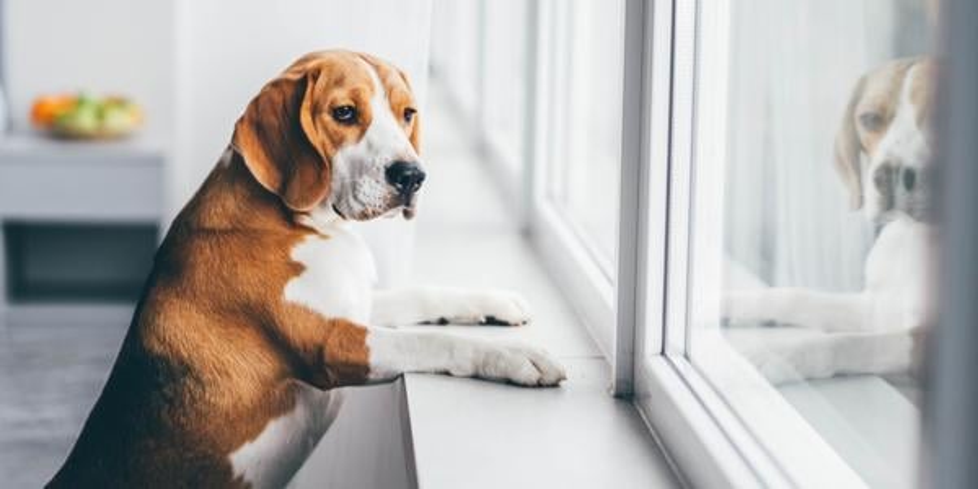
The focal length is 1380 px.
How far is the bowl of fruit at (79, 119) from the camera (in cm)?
376.0
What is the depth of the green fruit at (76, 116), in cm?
371.7
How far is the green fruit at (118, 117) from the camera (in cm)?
375.8
